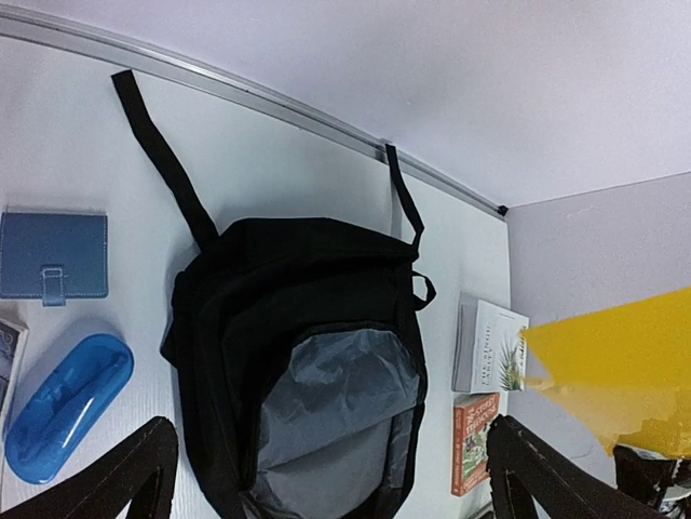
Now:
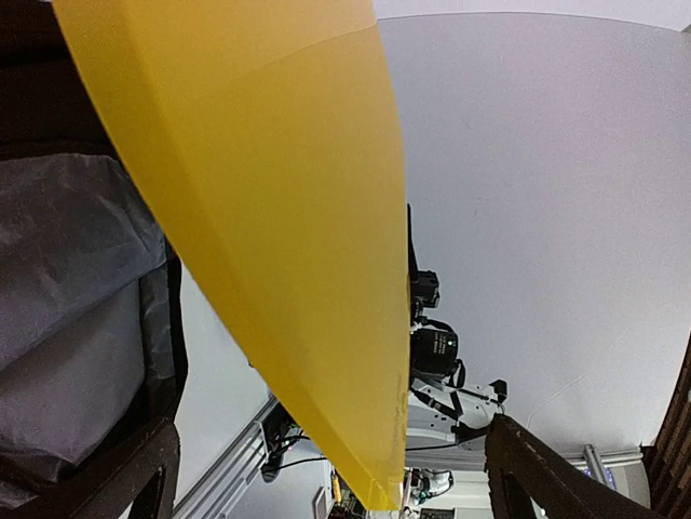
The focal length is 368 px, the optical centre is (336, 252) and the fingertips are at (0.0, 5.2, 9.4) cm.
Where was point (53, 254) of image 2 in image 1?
[351, 393]
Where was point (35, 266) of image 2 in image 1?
[339, 399]
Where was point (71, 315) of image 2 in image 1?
[351, 433]
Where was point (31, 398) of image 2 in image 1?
[307, 482]
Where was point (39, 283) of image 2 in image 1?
[339, 410]
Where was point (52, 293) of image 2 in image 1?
[344, 417]
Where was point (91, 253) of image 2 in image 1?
[373, 395]
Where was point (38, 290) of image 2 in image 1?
[337, 413]
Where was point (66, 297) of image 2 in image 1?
[352, 421]
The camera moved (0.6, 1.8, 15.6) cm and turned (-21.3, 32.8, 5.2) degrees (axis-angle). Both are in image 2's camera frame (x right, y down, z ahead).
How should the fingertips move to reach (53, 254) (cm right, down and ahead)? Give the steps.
Same point in image 1: (351, 393)
Lens distortion: too large to triangulate
Depth by eye ~ 21.8 cm
Right of the camera ~ -21.1 cm
Down from the camera ~ 0.1 cm
Offset = (right, down, depth) - fingertips = (-21.1, 0.1, 21.8) - (0.0, 5.2, 9.4) = (-21.1, -5.1, 12.4) cm
Between the fingers? no
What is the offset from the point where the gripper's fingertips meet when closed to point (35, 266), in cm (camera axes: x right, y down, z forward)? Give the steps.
Same point in image 1: (339, 399)
Lens distortion: too large to triangulate
Depth by eye ~ 20.0 cm
Right of the camera ~ -21.3 cm
Down from the camera ~ 1.0 cm
Offset = (right, down, depth) - fingertips = (-21.3, 1.0, 20.0) - (0.0, 5.2, 9.4) = (-21.3, -4.2, 10.6) cm
Between the fingers? no
